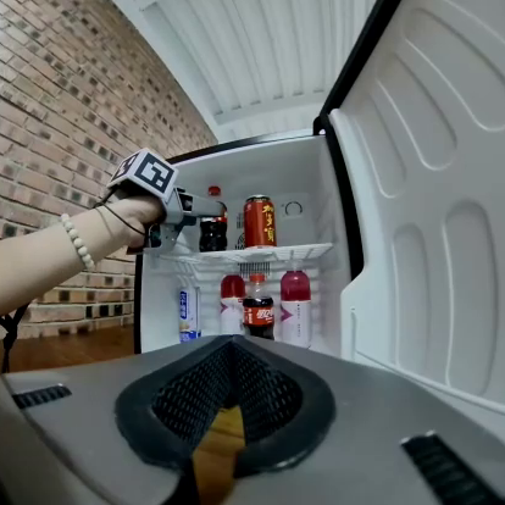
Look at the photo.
Q1. How broad is the red can? (in cm) Answer in JSON.
A1. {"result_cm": 6.1}

Q2. How long would the red can be if I held it up to a ruler? (in cm) Answer in JSON.
A2. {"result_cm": 10.6}

Q3. Give me the direct distance from the cola bottle located at column 257, row 304 to the red can located at column 257, row 209. (in cm) Answer in JSON.
A3. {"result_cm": 18.4}

